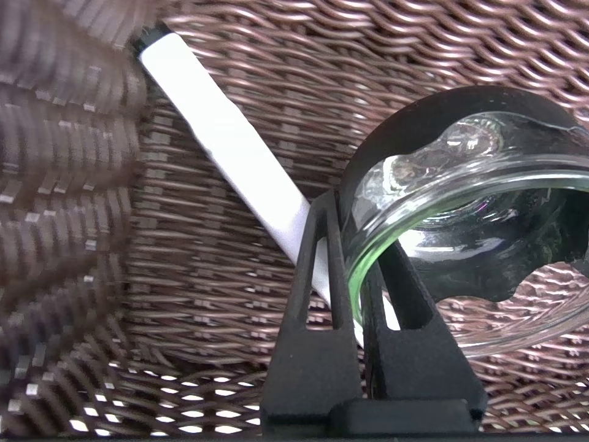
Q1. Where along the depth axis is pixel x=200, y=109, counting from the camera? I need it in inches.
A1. roughly 4.6 in

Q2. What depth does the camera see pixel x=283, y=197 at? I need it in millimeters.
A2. roughly 123 mm

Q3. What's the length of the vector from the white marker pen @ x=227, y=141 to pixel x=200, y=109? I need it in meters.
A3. roughly 0.012 m

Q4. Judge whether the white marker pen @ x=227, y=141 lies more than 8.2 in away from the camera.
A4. no

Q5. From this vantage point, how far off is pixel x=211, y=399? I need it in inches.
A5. roughly 5.3 in

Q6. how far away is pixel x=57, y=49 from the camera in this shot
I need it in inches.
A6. roughly 3.4 in

